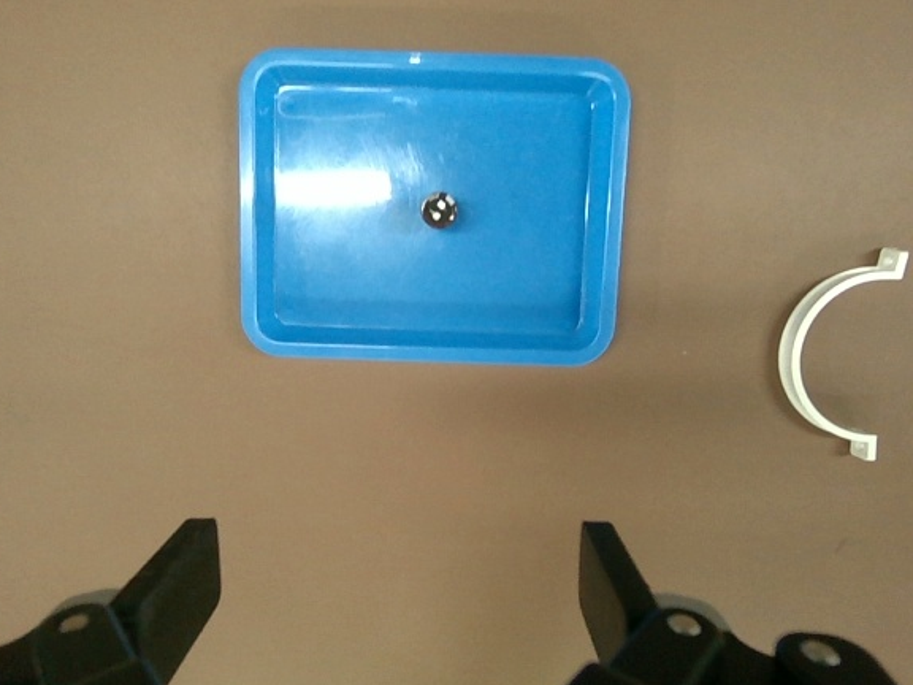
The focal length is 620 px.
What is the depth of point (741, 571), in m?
0.61
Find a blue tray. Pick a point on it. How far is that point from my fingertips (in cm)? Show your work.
Where the fingertips would meet: pixel (399, 556), depth ~ 16.4 cm
Blue tray: pixel (336, 256), depth ~ 56.5 cm
Ahead = object depth - fingertip depth = 56.5 - 16.4 = 40.1 cm
Right of the fingertips ~ -8.2 cm
Down from the fingertips ~ -12.5 cm
Distance = sqrt(ahead**2 + right**2 + down**2) = sqrt(40.1**2 + (-8.2)**2 + (-12.5)**2) = 42.8 cm
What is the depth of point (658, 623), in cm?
10.5
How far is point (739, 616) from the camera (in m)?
0.62
